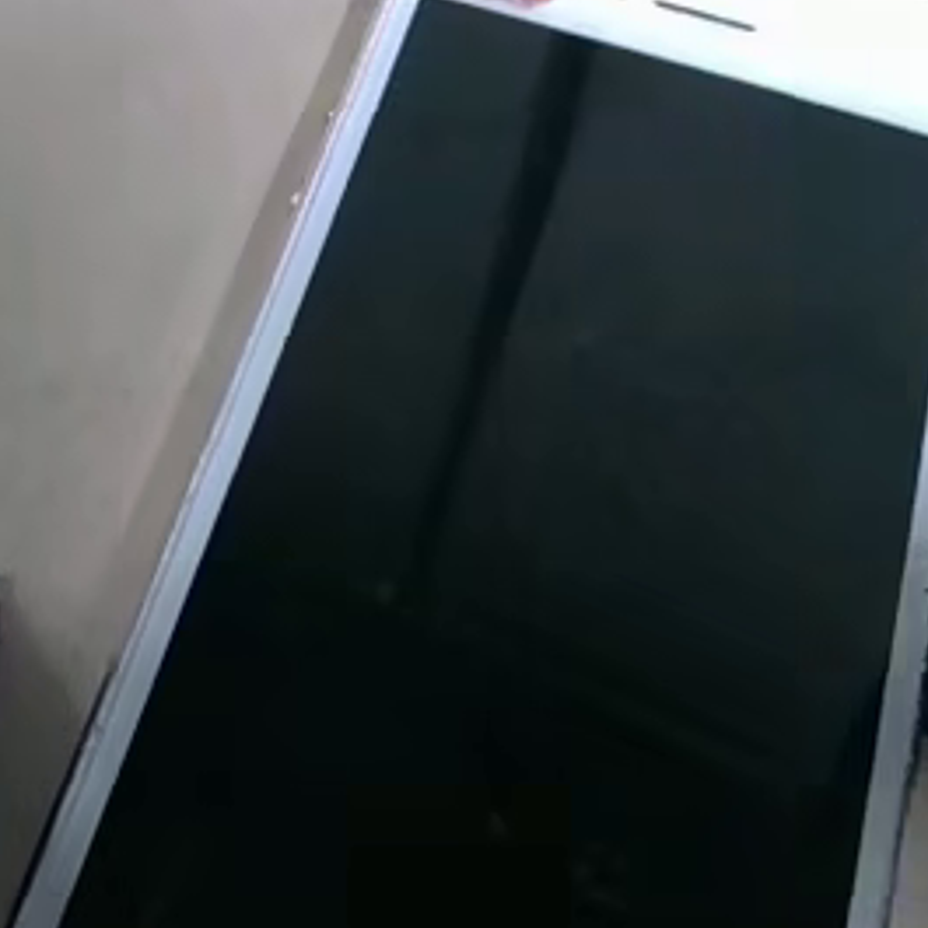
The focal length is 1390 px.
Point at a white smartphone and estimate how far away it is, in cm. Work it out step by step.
Position in the image: (544, 611)
Edges: (162, 550), (912, 755)
Apparent span = sqrt((912 - 162)^2 + (755 - 550)^2) = 778 px
True span: about 5.5 cm
Distance from the camera = focal length * true span / apparent span = 1390 * 5.5 / 778 = 9.8 cm
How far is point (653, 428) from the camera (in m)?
0.104
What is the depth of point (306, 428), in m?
0.103
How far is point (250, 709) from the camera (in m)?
0.094
